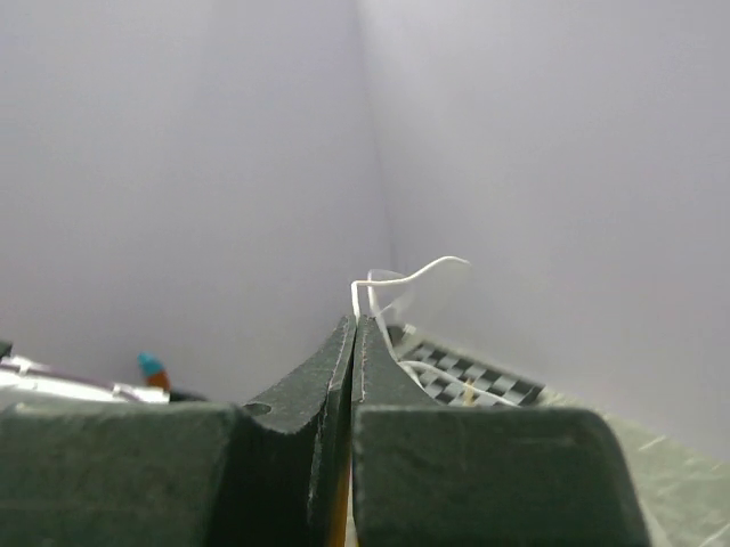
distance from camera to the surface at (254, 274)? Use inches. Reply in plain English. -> Roughly 37.3 in.
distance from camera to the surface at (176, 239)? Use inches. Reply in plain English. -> Roughly 32.7 in.
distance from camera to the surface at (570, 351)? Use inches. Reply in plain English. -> Roughly 33.4 in.
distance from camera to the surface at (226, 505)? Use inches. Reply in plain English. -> Roughly 1.3 in.
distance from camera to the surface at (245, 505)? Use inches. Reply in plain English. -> Roughly 1.5 in.
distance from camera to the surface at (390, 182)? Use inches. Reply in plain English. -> Roughly 43.0 in.
